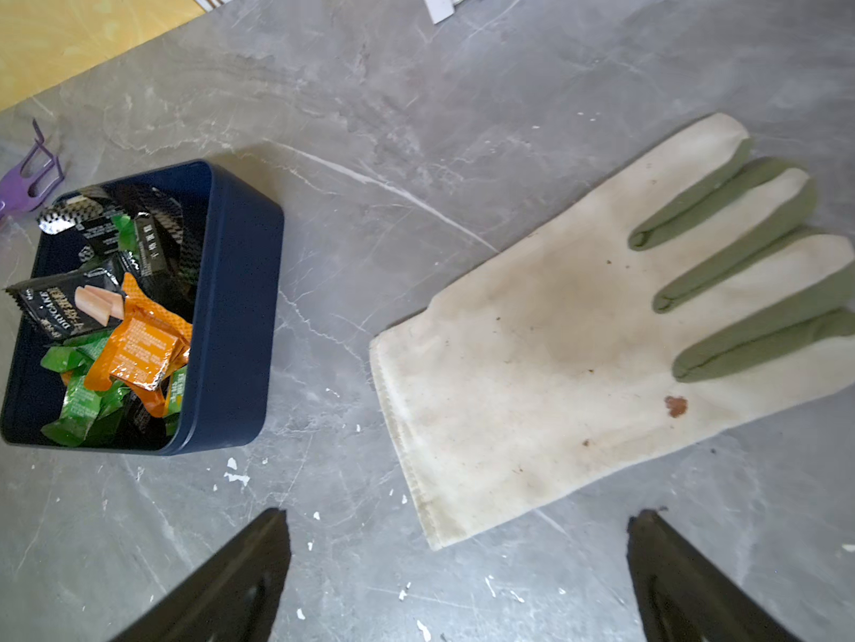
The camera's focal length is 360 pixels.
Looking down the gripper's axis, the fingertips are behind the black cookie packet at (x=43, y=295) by 0.175 meters.
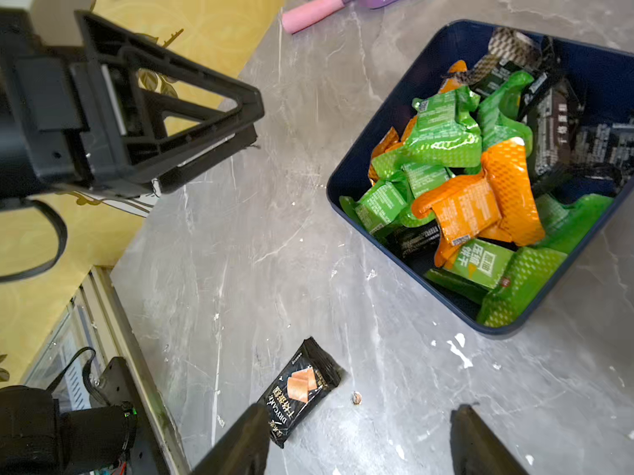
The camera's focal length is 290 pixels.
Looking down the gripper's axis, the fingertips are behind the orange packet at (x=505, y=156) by 0.143 meters.
